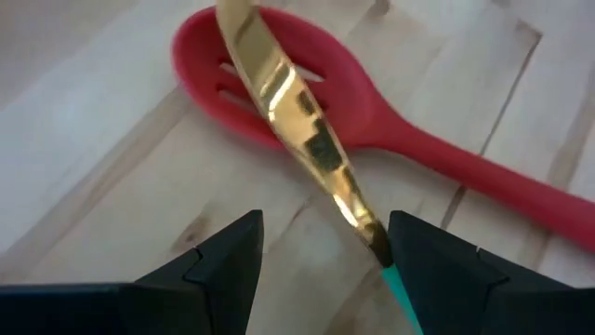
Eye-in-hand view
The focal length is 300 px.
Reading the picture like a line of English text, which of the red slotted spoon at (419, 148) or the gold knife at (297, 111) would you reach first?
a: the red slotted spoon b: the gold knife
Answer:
b: the gold knife
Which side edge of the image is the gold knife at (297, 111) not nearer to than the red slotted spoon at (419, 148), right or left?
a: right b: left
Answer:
a: right
